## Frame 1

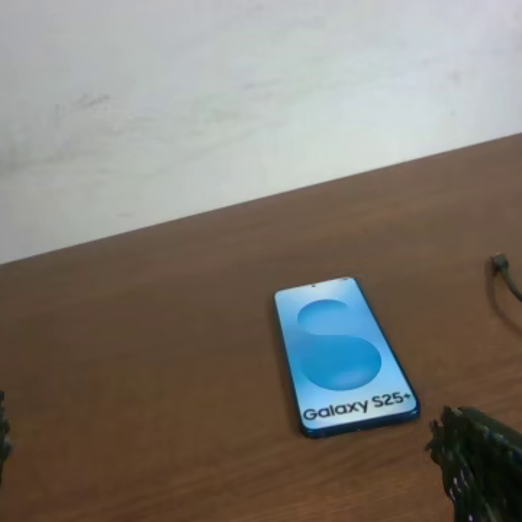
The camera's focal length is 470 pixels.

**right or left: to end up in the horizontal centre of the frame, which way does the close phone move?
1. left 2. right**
1

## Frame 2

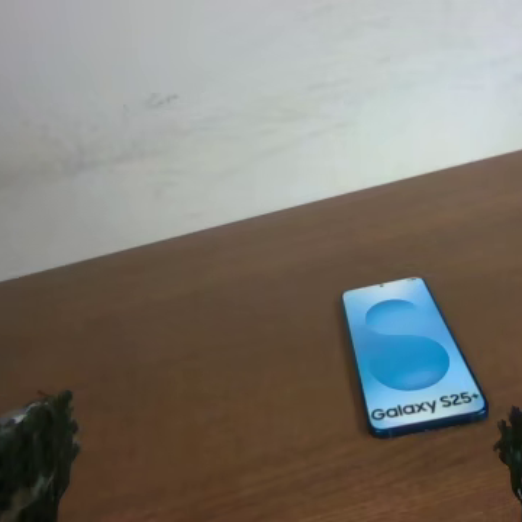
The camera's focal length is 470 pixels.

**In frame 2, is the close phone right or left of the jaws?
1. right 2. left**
1

